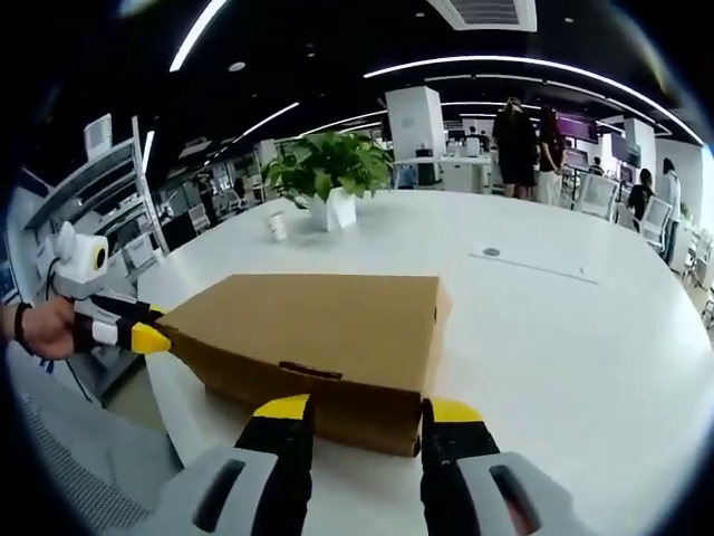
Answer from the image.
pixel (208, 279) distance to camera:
22.2 in
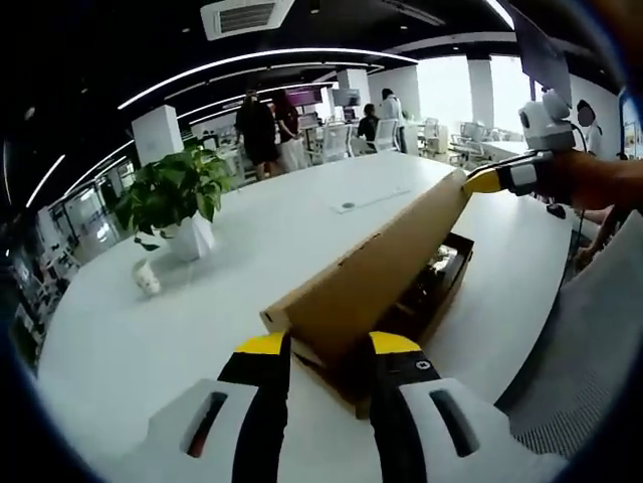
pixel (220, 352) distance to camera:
11.1 in
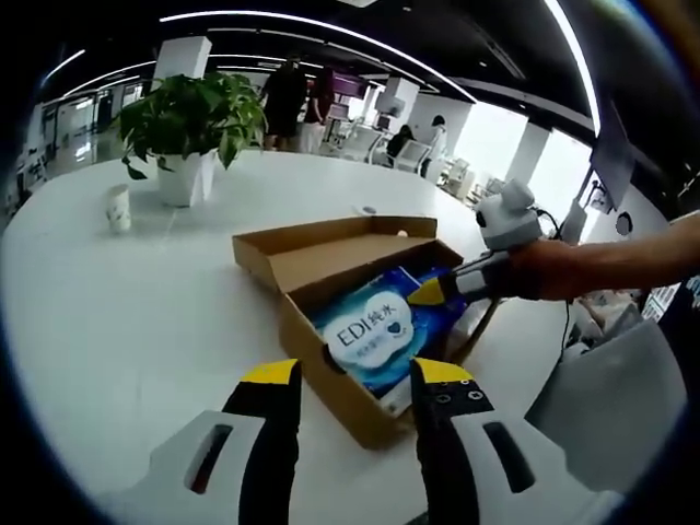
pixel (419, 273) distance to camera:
14.8 in
